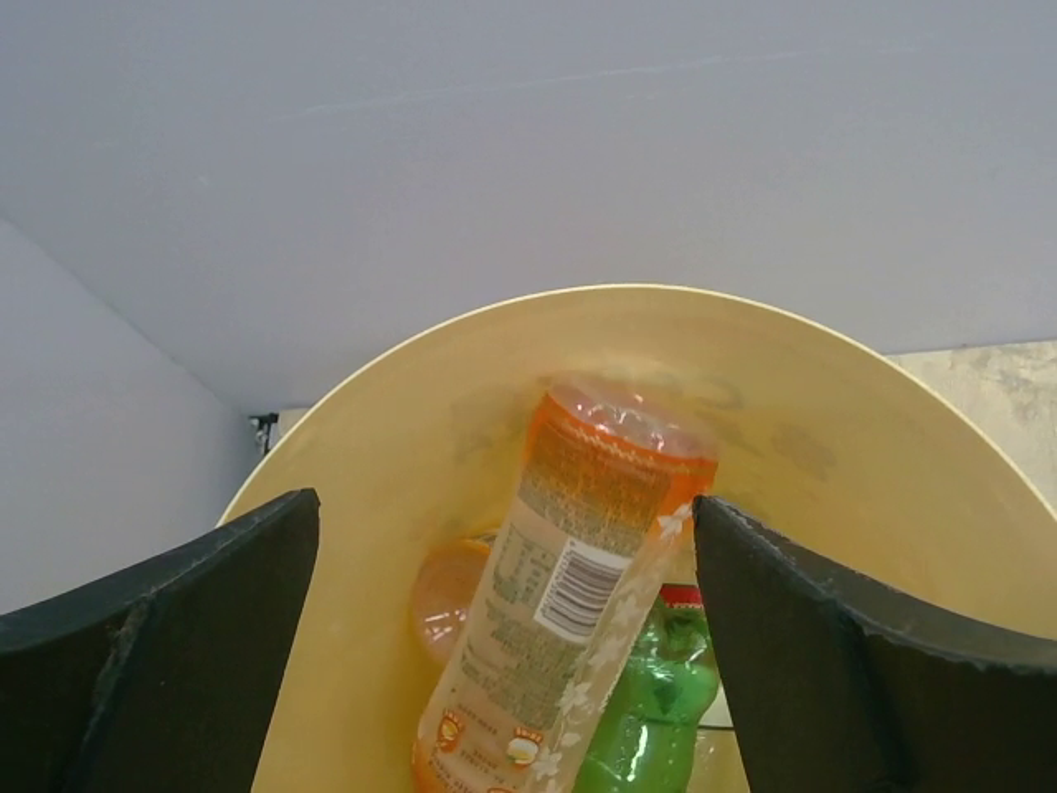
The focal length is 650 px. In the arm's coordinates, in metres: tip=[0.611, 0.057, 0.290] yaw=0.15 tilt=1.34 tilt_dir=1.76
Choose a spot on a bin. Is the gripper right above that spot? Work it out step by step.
Bin: pixel (843, 453)
Going straight down, the gripper lands at: (547, 592)
Gap right in the picture ≈ 0.102 m
Gap up in the picture ≈ 0.037 m
Picture right, in the arm's axes = (cos(yaw), sin(yaw)) = (cos(0.15), sin(0.15)) = (0.989, 0.149)
Picture up, in the arm's axes = (-sin(yaw), cos(yaw)) = (-0.149, 0.989)
Move = gap right × picture right + gap up × picture up = 0.102 × (0.989, 0.149) + 0.037 × (-0.149, 0.989) = (0.095, 0.052) m
New position = tip + move = (0.611, 0.057) + (0.095, 0.052) = (0.706, 0.109) m
Distance to move = √(0.095² + 0.052²) = 0.108 m
Lined up (within 0.02 m)? 0.108 ≥ 0.02, so no
